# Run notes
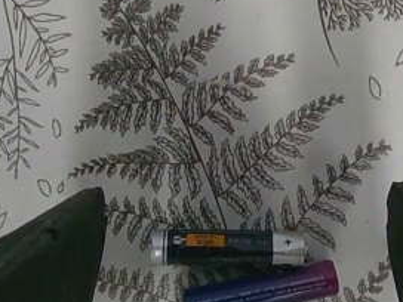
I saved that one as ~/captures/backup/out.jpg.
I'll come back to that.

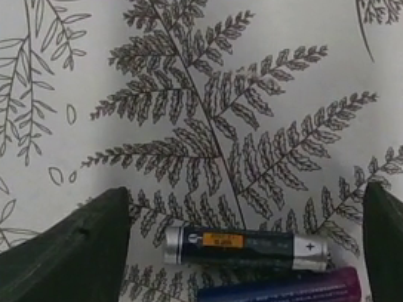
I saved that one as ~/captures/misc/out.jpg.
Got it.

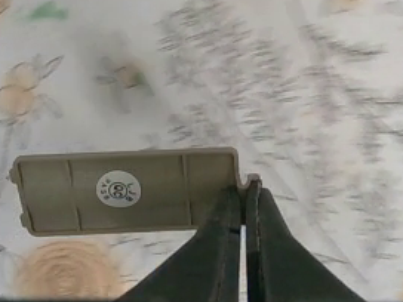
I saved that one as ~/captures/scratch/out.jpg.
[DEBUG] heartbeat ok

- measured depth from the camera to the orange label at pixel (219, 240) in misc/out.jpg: 0.149m.
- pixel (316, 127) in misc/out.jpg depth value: 0.150m.
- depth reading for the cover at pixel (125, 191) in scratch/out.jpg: 0.149m.
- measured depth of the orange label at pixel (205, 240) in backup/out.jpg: 0.158m.
